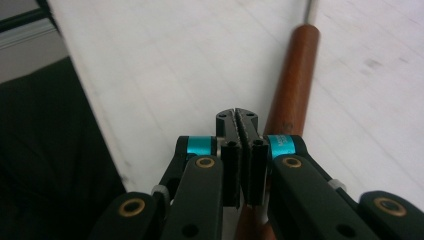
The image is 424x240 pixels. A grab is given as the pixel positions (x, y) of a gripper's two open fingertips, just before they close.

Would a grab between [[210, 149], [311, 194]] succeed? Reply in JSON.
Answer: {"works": false, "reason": "misses"}

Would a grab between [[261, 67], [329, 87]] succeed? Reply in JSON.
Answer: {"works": true}

